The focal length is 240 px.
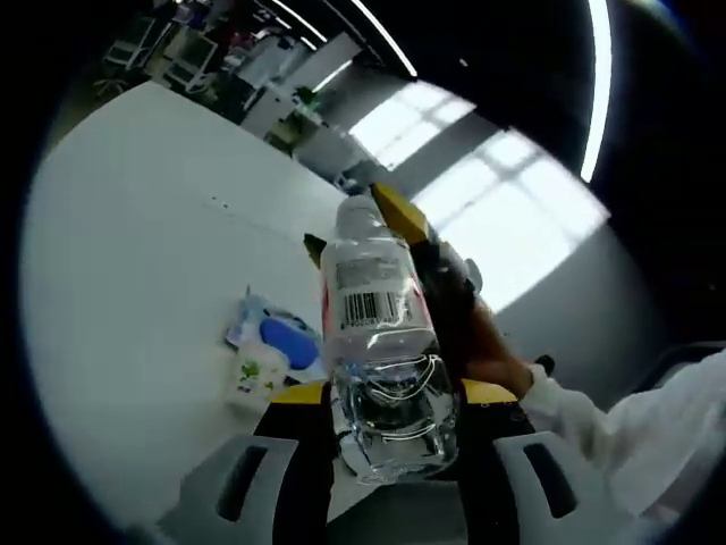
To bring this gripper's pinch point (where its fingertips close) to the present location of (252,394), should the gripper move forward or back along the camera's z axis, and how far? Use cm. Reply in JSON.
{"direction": "forward", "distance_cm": 8.8}

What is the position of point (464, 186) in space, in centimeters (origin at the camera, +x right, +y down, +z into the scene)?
(93.6, -112.3, 262.2)

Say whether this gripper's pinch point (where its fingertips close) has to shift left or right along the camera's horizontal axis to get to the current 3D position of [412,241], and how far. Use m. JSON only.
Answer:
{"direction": "right", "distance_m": 0.020}

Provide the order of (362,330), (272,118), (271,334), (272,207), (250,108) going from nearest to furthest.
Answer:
1. (362,330)
2. (271,334)
3. (272,207)
4. (250,108)
5. (272,118)

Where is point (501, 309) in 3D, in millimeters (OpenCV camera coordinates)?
(1176, 290, 2242)

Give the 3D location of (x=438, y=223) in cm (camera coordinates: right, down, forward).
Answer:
(61.1, -67.5, 272.3)

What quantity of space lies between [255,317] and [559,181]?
301.7 cm

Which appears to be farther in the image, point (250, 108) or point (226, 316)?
point (250, 108)

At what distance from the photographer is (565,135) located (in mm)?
1995

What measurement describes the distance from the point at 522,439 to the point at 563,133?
3535 millimetres

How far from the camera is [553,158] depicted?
2.093 m

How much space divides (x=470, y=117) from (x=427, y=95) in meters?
1.025

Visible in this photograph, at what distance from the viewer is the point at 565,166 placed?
200.8cm

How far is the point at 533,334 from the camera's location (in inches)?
80.30

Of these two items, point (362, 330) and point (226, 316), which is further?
point (226, 316)

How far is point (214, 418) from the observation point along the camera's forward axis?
0.190 metres

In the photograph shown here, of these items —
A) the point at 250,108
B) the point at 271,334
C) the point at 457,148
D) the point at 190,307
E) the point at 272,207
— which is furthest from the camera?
the point at 457,148

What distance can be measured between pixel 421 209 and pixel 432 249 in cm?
285.0

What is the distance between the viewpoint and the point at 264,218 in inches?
20.50

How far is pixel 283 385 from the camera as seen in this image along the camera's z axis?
0.805 feet

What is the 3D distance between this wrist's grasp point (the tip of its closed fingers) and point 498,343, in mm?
140

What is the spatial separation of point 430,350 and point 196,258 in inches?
15.06

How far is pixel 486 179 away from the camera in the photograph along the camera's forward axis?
98.34 inches

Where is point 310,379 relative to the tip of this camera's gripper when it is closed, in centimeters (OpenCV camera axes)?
(-12.0, 10.9, 22.8)

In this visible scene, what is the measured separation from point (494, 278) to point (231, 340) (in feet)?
8.056

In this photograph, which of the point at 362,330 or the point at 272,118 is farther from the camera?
the point at 272,118

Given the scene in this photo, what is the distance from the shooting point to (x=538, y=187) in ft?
7.147
